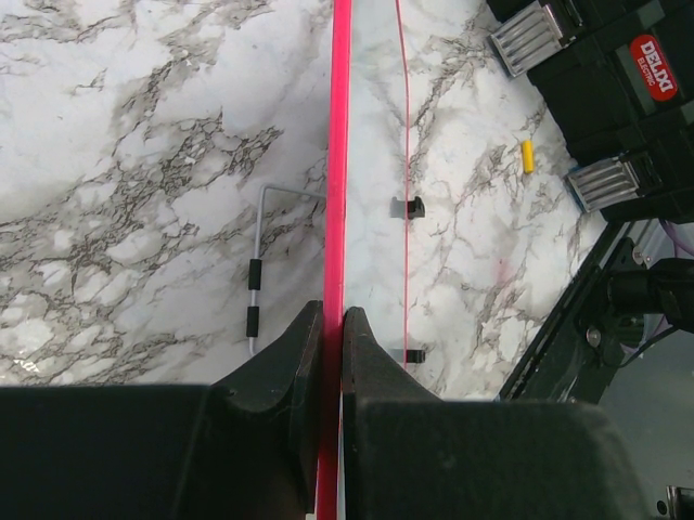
Prompt: What's the depth of the surface at <313, 95> in this frame?
Response: Somewhere near 16.4 inches.

Prompt: In terms of distance from the camera, does the surface at <235, 107> exceed the surface at <2, 258>? Answer yes or no.
Response: Yes.

Prompt: distance camera the surface at <304, 365>
Response: It's about 3.6 inches away.

Prompt: what depth is the surface at <495, 255> at
Response: The surface at <495, 255> sits about 20.4 inches away.

